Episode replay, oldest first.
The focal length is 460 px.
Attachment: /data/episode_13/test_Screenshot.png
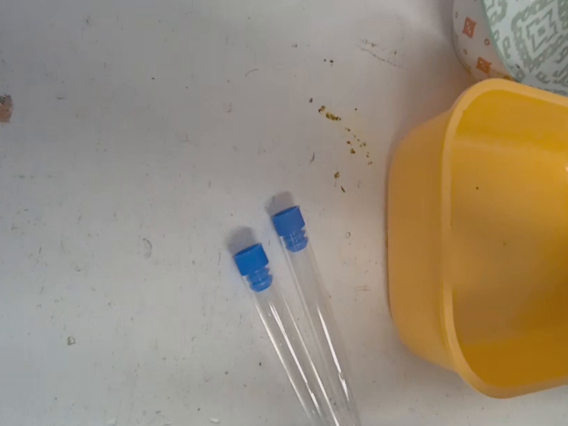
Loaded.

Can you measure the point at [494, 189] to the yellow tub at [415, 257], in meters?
0.13 metres

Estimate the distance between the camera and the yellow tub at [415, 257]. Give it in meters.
0.25 metres

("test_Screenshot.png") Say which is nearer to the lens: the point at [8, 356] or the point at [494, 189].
The point at [8, 356]

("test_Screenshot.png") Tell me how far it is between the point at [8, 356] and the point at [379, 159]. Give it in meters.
0.22 metres

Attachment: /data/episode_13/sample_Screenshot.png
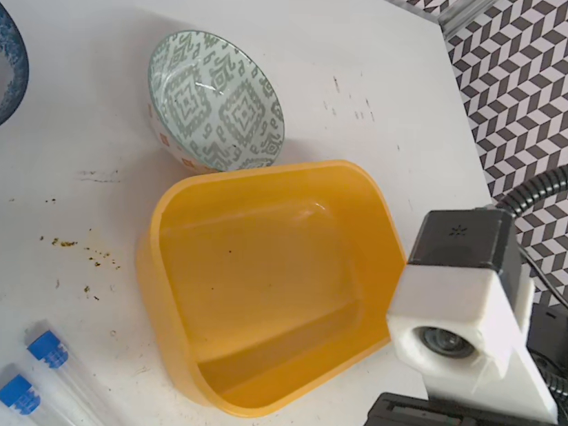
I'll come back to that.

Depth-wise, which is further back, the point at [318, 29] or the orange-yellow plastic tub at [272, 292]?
The point at [318, 29]

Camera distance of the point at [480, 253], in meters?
0.14 metres

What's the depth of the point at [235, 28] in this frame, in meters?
0.52 metres

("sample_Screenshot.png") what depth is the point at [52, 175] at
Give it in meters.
0.35 metres

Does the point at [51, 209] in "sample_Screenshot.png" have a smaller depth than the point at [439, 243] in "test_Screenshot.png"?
No

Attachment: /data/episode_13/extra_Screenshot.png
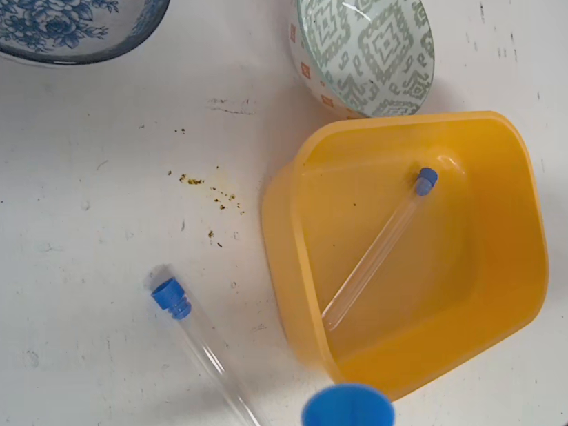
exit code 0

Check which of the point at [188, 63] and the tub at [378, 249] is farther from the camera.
The tub at [378, 249]

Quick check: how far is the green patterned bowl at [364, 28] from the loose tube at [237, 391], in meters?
0.27 metres

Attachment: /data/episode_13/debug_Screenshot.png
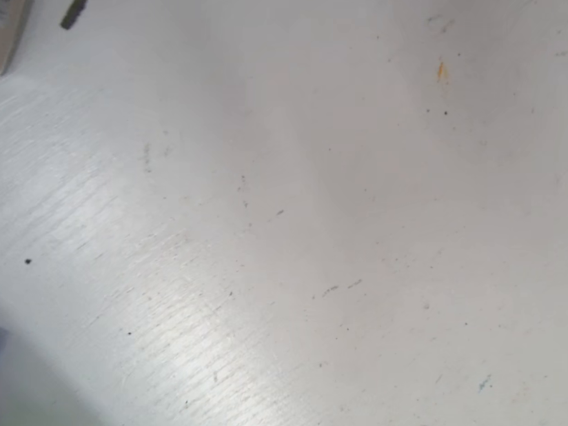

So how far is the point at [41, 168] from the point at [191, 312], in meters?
0.07 metres

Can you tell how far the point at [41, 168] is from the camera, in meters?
0.17 metres

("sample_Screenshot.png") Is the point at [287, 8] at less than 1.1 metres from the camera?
Yes

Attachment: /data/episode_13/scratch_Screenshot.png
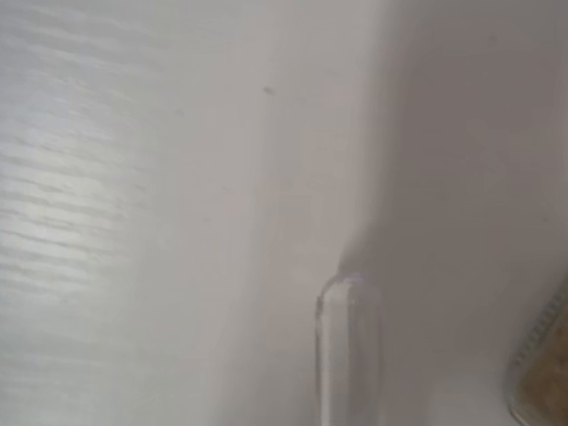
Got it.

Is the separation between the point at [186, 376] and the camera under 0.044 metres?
No

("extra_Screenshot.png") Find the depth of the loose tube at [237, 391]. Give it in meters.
0.30 metres

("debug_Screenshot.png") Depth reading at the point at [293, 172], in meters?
0.19 metres

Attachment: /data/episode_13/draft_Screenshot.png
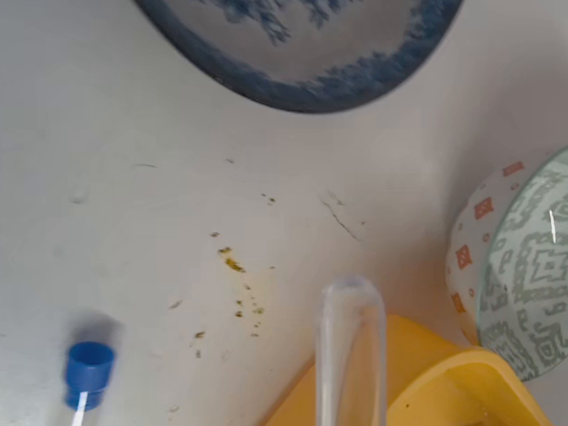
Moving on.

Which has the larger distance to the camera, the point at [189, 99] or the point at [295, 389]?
The point at [295, 389]

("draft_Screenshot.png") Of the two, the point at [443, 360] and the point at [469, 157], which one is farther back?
The point at [469, 157]

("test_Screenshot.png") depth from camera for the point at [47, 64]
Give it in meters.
0.21 metres

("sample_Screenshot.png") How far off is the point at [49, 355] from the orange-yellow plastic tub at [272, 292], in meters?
0.19 metres

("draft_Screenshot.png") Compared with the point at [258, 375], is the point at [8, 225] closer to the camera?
Yes

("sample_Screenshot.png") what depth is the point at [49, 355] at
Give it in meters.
0.30 metres

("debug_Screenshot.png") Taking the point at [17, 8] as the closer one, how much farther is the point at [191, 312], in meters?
0.05 metres

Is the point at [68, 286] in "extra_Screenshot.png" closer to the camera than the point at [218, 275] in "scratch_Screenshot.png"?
No

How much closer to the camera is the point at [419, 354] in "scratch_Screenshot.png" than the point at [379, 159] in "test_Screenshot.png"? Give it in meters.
0.18 metres

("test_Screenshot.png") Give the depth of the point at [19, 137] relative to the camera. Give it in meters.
0.21 metres

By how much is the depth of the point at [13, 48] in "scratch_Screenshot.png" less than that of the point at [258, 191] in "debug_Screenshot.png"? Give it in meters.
0.09 metres

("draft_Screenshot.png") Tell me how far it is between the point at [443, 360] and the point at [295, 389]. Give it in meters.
0.08 metres

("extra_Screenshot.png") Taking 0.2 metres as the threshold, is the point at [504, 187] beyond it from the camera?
Yes

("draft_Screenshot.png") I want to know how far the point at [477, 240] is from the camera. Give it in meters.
0.22 metres

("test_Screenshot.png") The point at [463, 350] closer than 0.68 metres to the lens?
Yes

